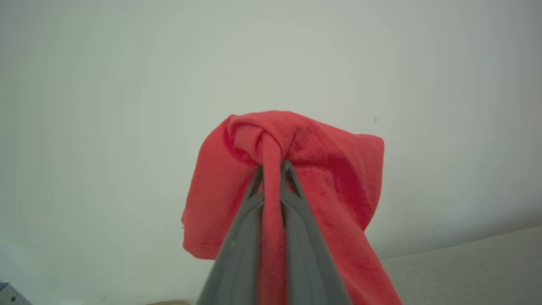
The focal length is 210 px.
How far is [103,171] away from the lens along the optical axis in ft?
1.390

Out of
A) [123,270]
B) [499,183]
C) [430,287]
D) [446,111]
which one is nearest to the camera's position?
[430,287]

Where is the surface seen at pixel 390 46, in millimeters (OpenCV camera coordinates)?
(198, -164, 333)

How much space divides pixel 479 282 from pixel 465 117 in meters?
0.272

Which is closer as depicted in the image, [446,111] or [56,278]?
[446,111]

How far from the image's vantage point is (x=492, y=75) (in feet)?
1.112

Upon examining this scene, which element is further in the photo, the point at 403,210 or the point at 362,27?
the point at 403,210

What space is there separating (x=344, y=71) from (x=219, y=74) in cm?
21.0

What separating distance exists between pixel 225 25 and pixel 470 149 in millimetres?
499

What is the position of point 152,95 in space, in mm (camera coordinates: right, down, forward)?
(-208, -92, 366)

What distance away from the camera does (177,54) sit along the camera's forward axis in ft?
1.120

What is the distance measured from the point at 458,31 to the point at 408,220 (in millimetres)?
363

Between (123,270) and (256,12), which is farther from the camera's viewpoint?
(123,270)

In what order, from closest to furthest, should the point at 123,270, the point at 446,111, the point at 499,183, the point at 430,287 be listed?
1. the point at 430,287
2. the point at 446,111
3. the point at 499,183
4. the point at 123,270

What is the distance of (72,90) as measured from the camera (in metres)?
0.365

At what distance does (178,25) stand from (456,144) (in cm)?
53.5

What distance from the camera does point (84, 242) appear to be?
0.488 m

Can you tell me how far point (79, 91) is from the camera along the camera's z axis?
0.365 metres

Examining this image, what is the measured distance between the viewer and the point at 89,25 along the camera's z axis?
33.2 centimetres

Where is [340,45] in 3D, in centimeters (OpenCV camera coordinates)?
(11.5, -16.4, 33.4)

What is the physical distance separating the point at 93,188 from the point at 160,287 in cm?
30.2

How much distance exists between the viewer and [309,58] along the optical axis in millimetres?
342

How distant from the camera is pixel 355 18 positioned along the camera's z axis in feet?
1.048
